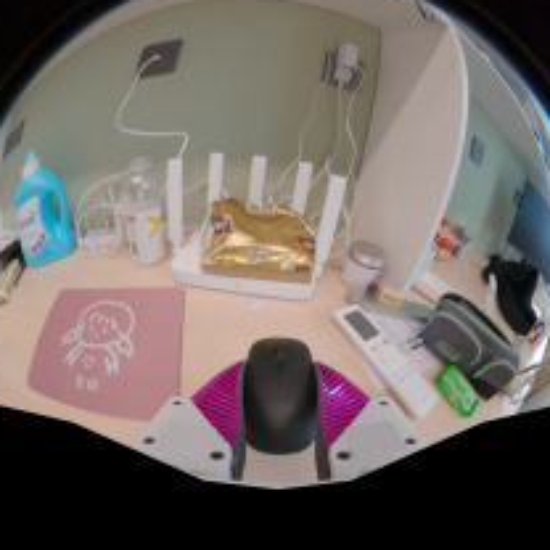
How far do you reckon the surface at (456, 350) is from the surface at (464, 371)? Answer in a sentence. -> As the crow flies, the surface at (456, 350) to the surface at (464, 371) is 4.2 cm.
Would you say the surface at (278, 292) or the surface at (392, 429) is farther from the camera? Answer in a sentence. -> When the surface at (278, 292) and the surface at (392, 429) are compared by camera distance, the farther is the surface at (278, 292).
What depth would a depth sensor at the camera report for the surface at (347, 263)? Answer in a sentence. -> The surface at (347, 263) appears at a camera distance of 38.2 cm.
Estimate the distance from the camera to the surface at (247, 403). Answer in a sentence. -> Seen from the camera, the surface at (247, 403) lies at a depth of 11.6 cm.
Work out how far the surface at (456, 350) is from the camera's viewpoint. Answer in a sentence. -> The surface at (456, 350) lies at roughly 23.8 cm from the camera.
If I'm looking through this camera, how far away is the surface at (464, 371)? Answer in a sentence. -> The z-distance from the camera to the surface at (464, 371) is 22.7 cm.
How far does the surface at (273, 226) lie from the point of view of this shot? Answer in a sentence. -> From the lens, the surface at (273, 226) is about 31.0 cm away.
